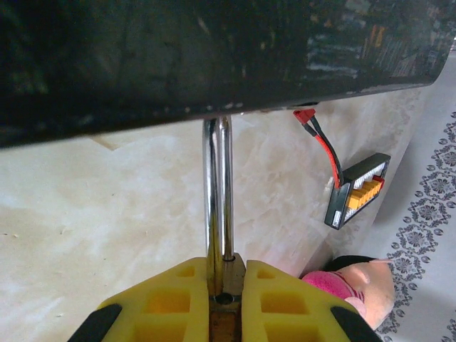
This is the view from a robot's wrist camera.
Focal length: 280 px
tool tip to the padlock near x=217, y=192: 3.6 cm.
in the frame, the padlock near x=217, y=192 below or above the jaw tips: Above.
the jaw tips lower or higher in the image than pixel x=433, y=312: Higher.
